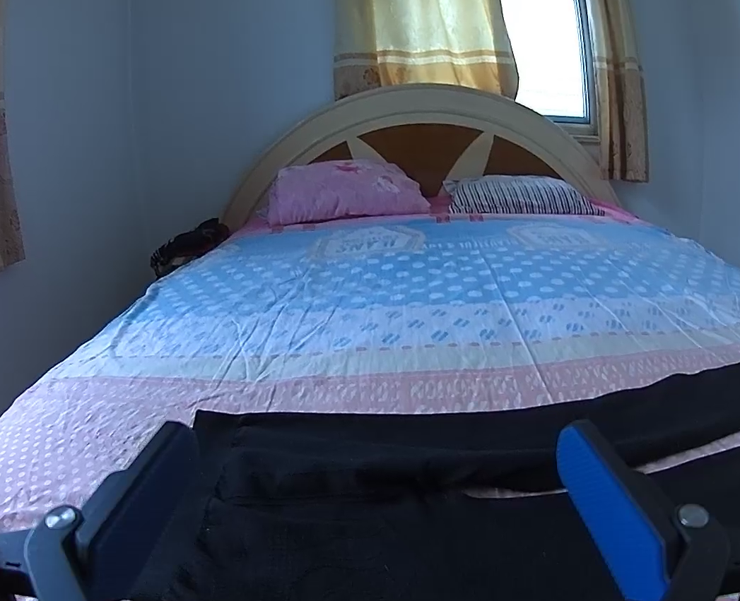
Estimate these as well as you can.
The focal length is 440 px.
How far does the spot at pixel column 102, row 171 lie from the point of view of this shot? Tell me briefly. Answer: 167.6 centimetres from the camera.
Range to the spot at pixel column 392, row 344? Tell me briefly. Answer: About 63.7 centimetres from the camera.
I'd like to know the distance between the spot at pixel column 704, row 399 and the spot at pixel column 284, row 15. Tell me briefly. Answer: Just about 217.4 centimetres.
what is distance of the spot at pixel column 206, row 265 to the camera
Tell me briefly. Answer: Somewhere near 117.9 centimetres.
